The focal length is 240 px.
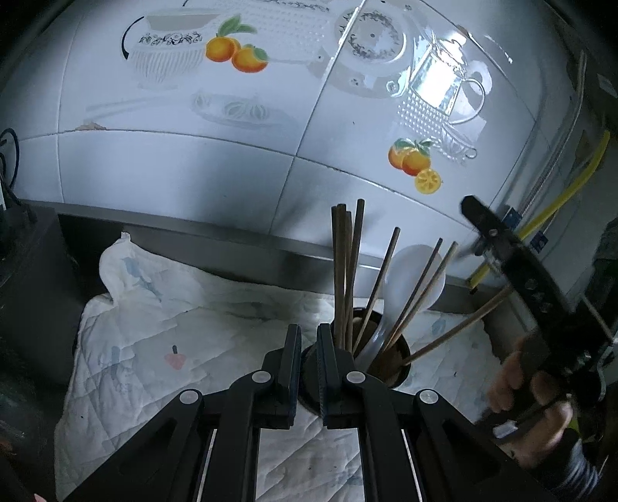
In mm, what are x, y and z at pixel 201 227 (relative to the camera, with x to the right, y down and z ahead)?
(-133, -50, 268)

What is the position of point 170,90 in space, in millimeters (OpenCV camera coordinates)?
(-139, -177, 157)

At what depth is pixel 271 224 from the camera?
29.5 cm

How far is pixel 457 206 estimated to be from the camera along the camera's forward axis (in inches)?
12.21

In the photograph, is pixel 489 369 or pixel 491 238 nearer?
pixel 491 238

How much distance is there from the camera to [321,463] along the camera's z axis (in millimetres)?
211

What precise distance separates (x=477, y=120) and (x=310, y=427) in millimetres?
451

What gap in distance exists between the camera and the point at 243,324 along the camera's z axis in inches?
12.58

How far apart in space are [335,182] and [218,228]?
0.152 meters

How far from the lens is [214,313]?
1.024 ft

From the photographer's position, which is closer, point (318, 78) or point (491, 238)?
point (491, 238)

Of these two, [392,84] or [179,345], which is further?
[179,345]

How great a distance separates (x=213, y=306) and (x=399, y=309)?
0.247 m

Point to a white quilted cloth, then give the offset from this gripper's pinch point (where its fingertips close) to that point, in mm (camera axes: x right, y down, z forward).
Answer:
[174,328], offset (-177, 46, 138)

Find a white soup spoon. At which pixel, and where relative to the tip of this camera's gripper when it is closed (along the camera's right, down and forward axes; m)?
(413, 278), offset (0.124, -0.022, 0.133)

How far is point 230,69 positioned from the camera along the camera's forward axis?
158mm

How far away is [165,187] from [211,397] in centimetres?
25.3

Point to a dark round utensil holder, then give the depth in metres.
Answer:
(398, 366), 0.239 metres

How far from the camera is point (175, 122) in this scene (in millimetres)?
183

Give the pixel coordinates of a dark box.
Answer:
(30,290)

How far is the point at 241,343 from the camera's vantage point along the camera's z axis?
29.7 centimetres
